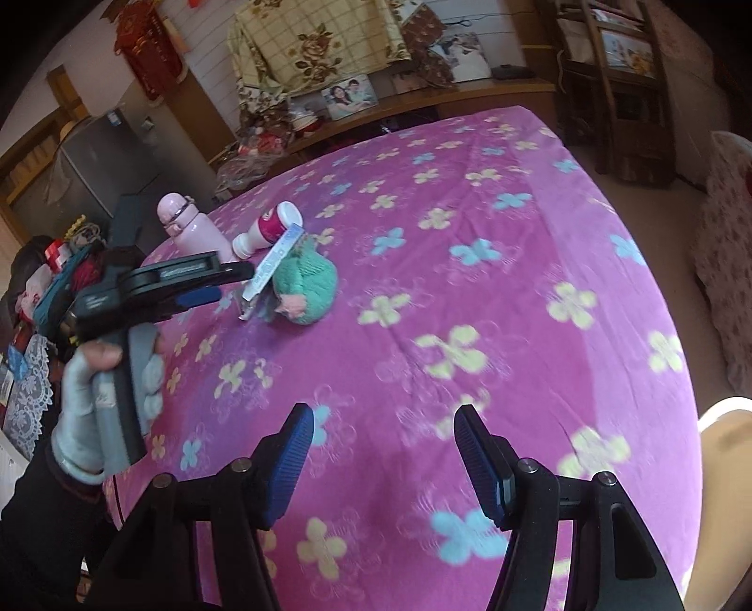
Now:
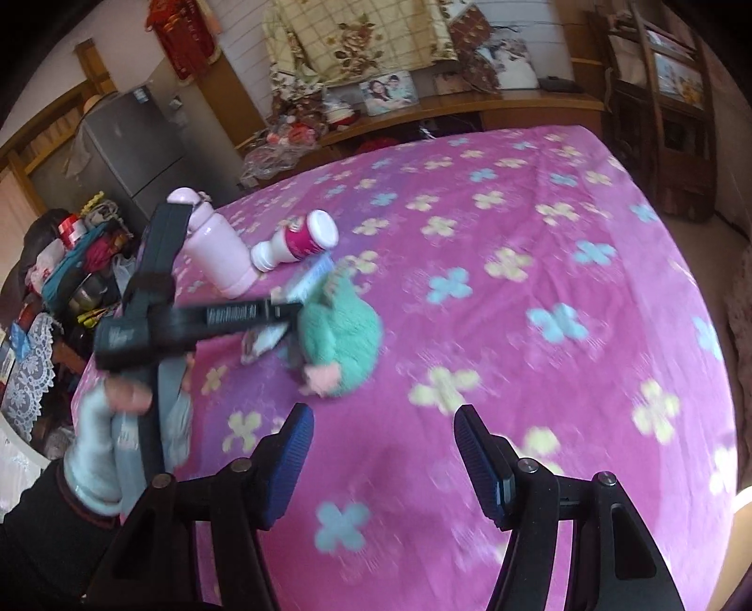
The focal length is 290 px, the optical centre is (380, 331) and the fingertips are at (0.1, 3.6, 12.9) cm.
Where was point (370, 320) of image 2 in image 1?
[329, 267]
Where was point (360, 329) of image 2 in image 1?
[321, 271]
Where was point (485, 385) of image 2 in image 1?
[415, 302]
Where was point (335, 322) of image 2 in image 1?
[302, 265]
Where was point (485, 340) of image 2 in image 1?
[415, 272]
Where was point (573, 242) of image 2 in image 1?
[493, 196]
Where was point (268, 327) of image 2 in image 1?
[246, 287]
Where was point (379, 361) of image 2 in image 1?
[335, 300]
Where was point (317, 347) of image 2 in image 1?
[288, 284]
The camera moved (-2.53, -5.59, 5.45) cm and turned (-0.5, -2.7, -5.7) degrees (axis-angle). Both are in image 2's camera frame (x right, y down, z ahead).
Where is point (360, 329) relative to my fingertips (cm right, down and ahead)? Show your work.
Match in image 1: (321, 271)
Lens distortion: small
Corrected for the turn = (321, 271) rotated by (0.5, 2.7, 5.7) degrees = (341, 264)
Shift in y = 264 - 329 = -65 px
Pixels from centre = 264 - 331 = -67 px
Depth = (focal length * move down - pixels from centre * move ahead) / shift = (290 * (-5.59) - (-67) * 5.45) / (-65) = (-1621.1 - (-365.15)) / (-65) = -1255.95 / (-65) = 19.3 cm
Right of the camera = (x - centre x) * depth / focal length = (360 - 380) * 19.3 / 290 = -1.3 cm
Down from the camera = (y - centre y) * depth / focal length = (329 - 331) * 19.3 / 290 = -0.1 cm
From the fingertips = (right, down, depth) - fingertips = (-1.3, -0.1, 19.3) - (0.1, 3.6, 12.9) = (-1.4, -3.7, 6.4) cm
Is that point where the fingertips would close? no
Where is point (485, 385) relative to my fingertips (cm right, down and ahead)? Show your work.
Match in image 1: (415, 302)
Lens distortion: small
Corrected for the turn = (415, 302) rotated by (0.5, 2.7, 5.7) degrees = (432, 304)
Shift in y = 304 - 385 = -81 px
Pixels from centre = 304 - 331 = -27 px
Depth = (focal length * move down - pixels from centre * move ahead) / shift = (290 * (-5.59) - (-27) * 5.45) / (-81) = (-1621.1 - (-147.15)) / (-81) = -1473.95 / (-81) = 18.2 cm
Right of the camera: about 6.9 cm
Down from the camera: about 3.6 cm
From the fingertips = (right, down, depth) - fingertips = (6.9, 3.6, 18.2) - (0.1, 3.6, 12.9) = (6.8, 0.0, 5.3) cm
Is that point where the fingertips would close? no
